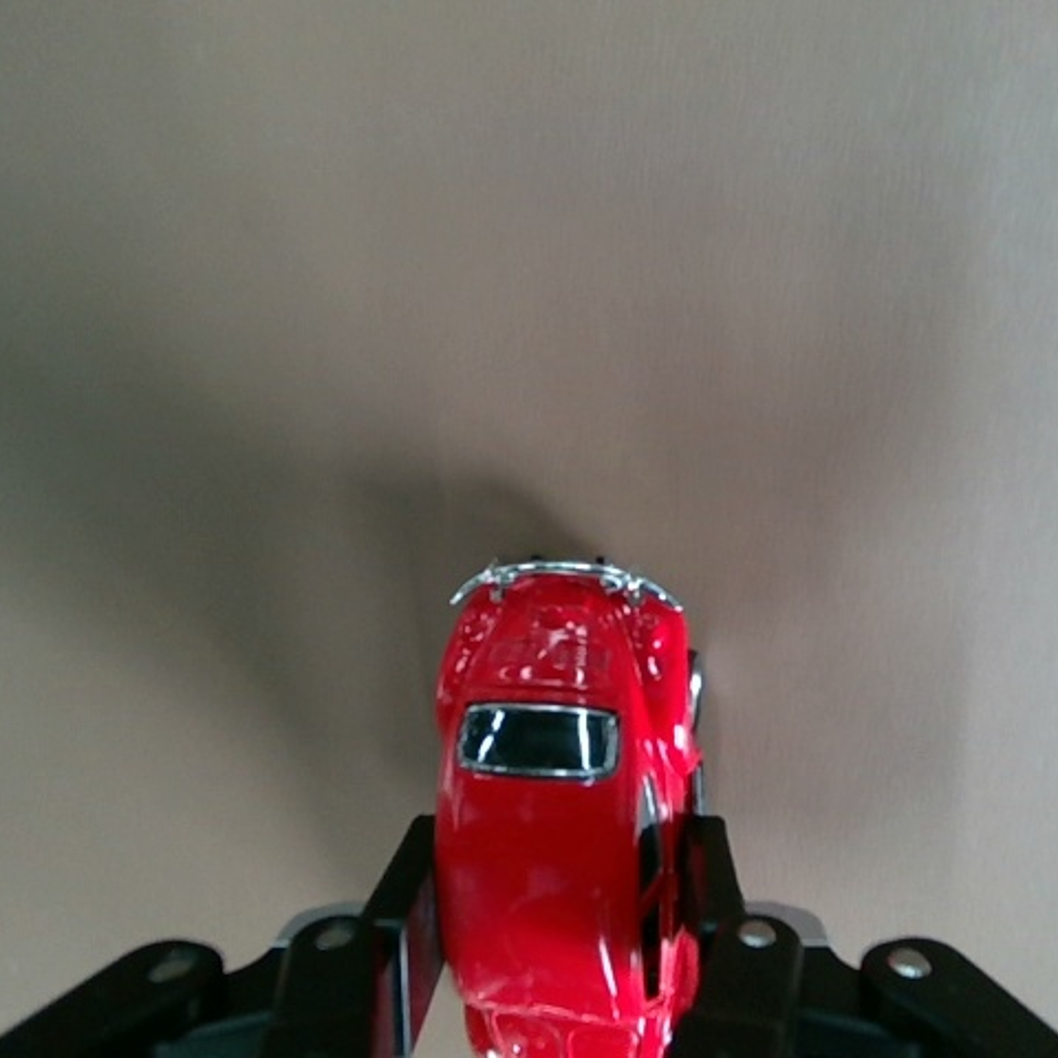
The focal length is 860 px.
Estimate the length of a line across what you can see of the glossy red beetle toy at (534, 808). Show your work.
True size ≈ 4.6 cm
Opposite edges: (439, 808), (699, 808)
Size in pixels = 699 - 439 = 260 px
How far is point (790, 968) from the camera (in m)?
0.109
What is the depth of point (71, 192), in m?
0.156
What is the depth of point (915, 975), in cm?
10.4
